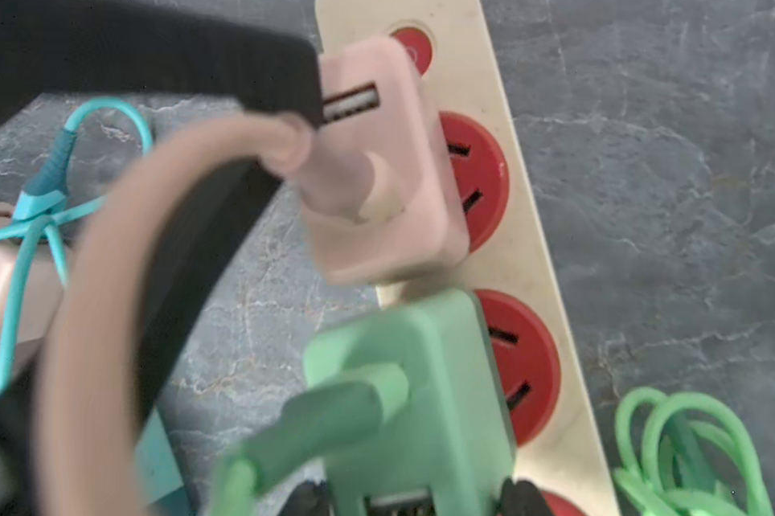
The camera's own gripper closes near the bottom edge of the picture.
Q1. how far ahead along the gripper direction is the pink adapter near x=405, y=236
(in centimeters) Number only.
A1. 1.8

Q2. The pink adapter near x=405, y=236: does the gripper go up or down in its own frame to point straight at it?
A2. up

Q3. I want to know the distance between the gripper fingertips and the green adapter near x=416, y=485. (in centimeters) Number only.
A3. 1.2

